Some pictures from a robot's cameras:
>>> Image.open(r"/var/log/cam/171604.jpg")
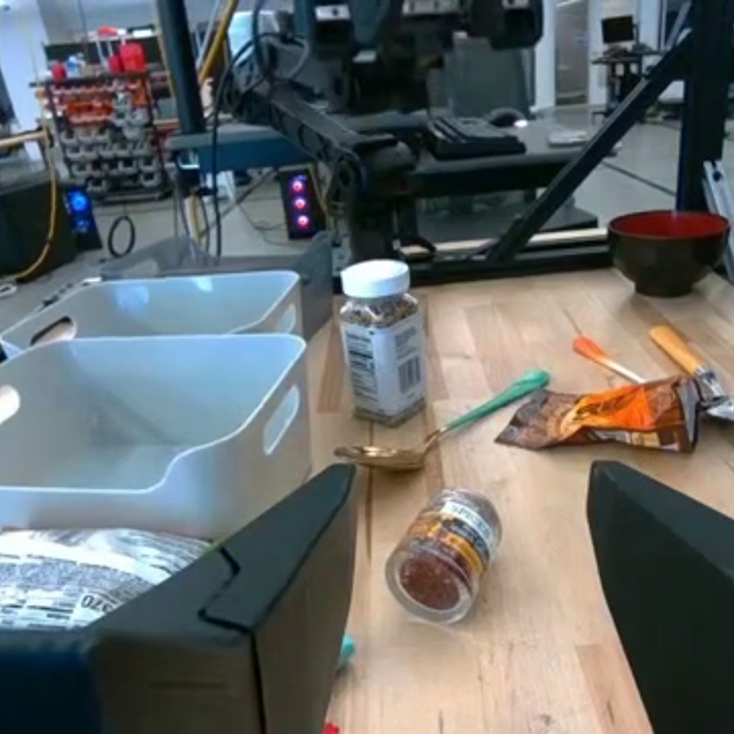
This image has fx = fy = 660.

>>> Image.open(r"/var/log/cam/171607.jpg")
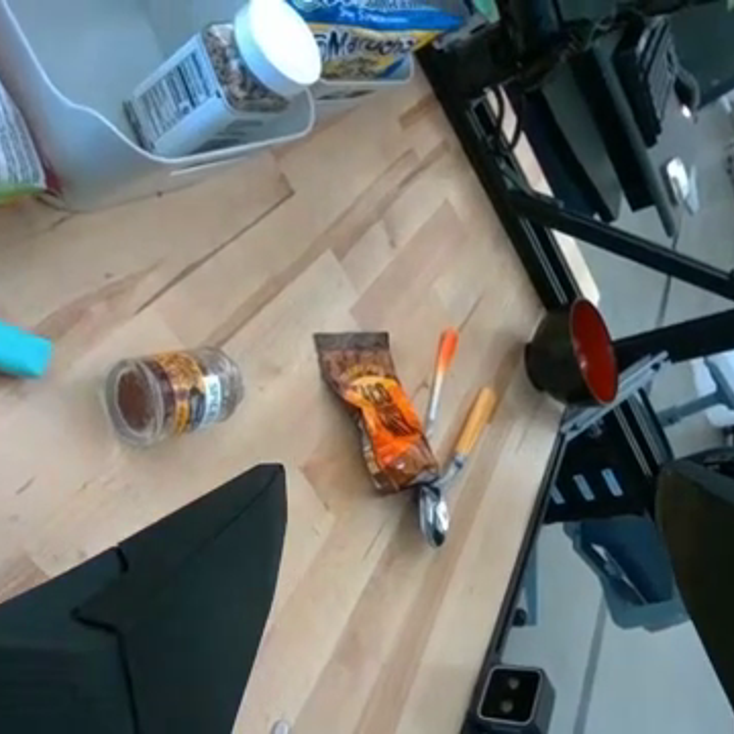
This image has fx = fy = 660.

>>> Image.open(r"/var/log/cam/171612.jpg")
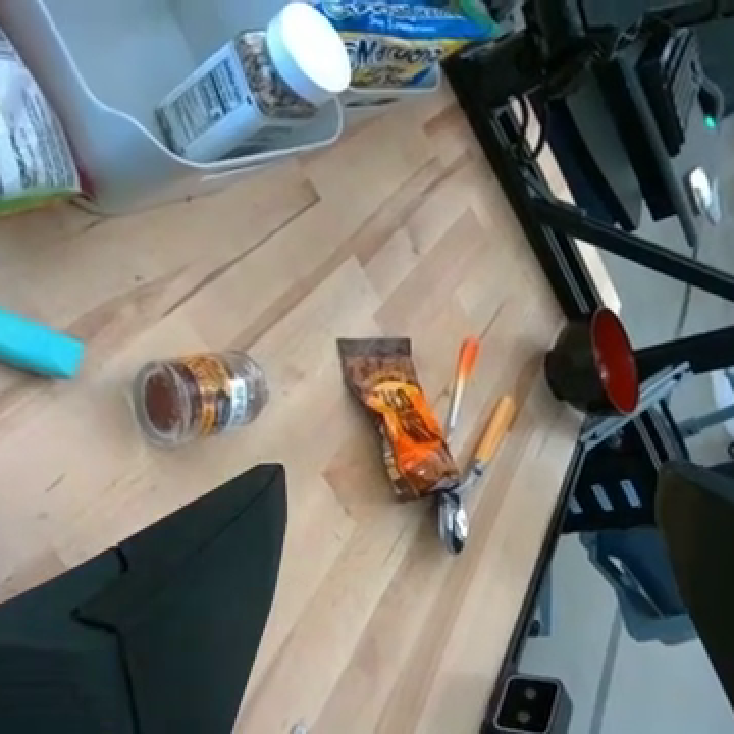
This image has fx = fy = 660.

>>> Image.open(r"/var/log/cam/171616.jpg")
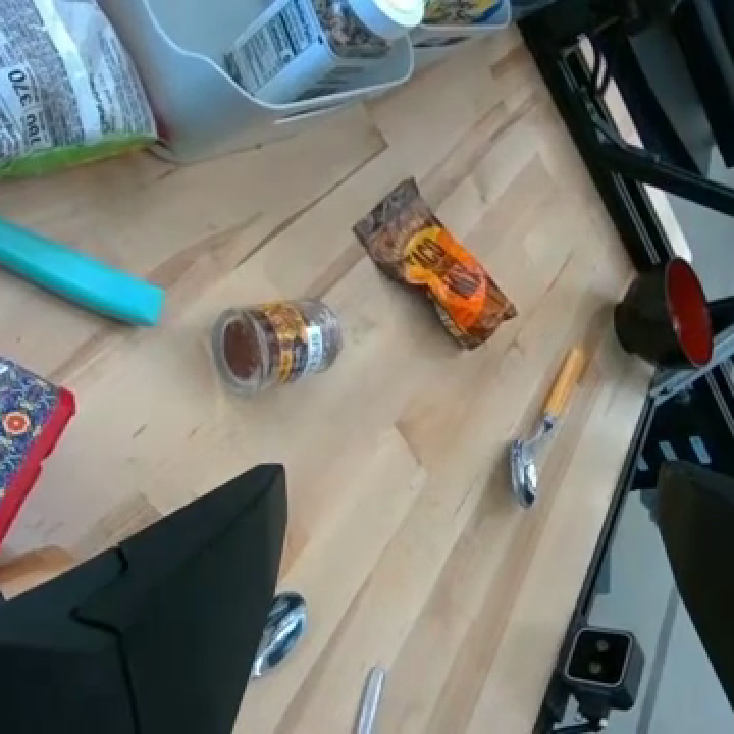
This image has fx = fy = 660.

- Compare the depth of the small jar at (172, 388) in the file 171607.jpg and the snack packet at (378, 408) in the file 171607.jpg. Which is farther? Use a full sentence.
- Checking the small jar at (172, 388) in the file 171607.jpg against the snack packet at (378, 408) in the file 171607.jpg, the farther from the camera turns out to be the snack packet.
